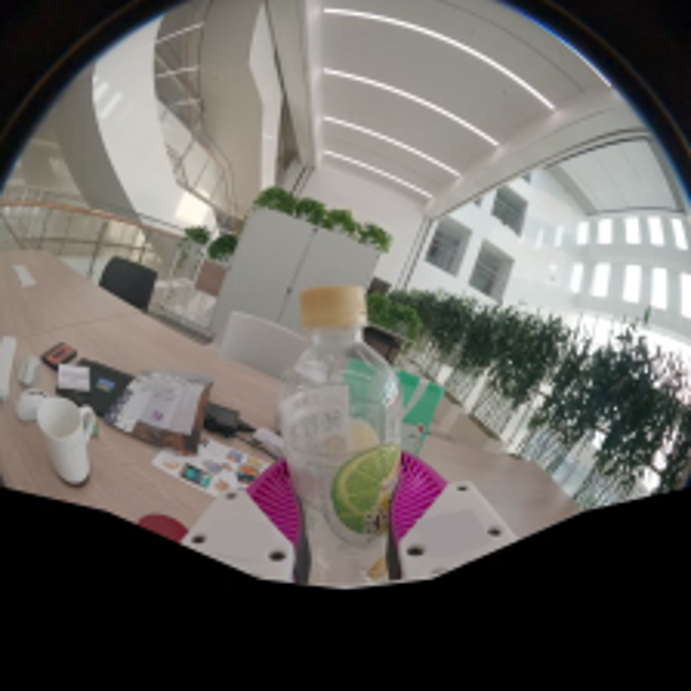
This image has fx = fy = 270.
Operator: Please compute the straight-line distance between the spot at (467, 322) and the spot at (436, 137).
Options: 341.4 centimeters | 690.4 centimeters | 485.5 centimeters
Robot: 485.5 centimeters
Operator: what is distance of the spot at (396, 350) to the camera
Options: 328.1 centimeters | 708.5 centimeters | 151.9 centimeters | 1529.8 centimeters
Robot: 328.1 centimeters
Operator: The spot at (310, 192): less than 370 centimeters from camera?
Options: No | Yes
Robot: No
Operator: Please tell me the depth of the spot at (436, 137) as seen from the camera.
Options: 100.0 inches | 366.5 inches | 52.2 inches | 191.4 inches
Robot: 191.4 inches
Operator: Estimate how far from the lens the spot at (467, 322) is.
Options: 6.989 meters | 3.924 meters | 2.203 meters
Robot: 3.924 meters
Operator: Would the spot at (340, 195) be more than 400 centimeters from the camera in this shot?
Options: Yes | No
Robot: Yes
